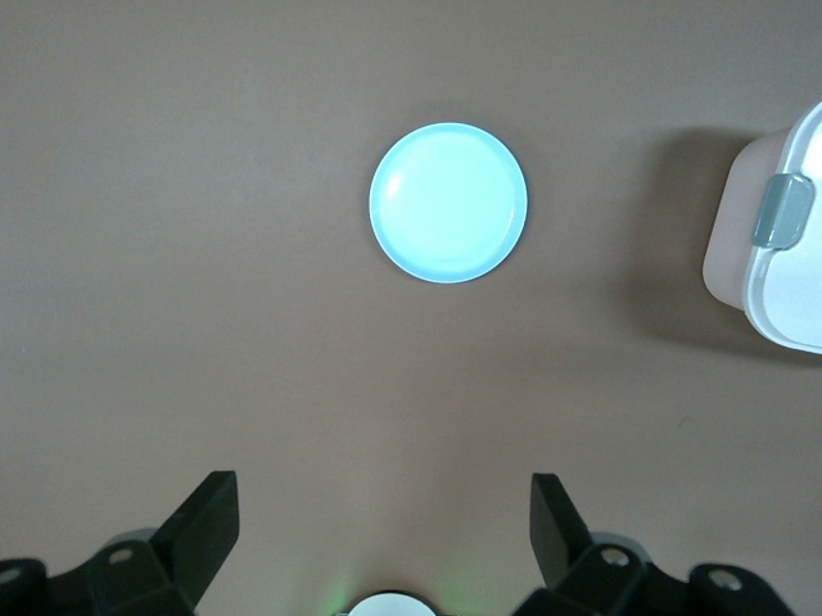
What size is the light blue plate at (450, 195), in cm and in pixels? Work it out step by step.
Physical size: about 18.5 cm
Edges: (448, 123), (448, 282)
Size in pixels = 282 - 123 = 159 px
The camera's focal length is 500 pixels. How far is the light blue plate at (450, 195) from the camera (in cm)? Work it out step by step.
Depth = focal length * physical size / size in pixels = 500 * 18.5 / 159 = 58.2 cm
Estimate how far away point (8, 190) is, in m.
0.627
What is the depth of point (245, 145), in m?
0.602
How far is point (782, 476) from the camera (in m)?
0.653
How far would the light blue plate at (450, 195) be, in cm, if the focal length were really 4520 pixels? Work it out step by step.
Depth = focal length * physical size / size in pixels = 4520 * 18.5 / 159 = 525.9 cm
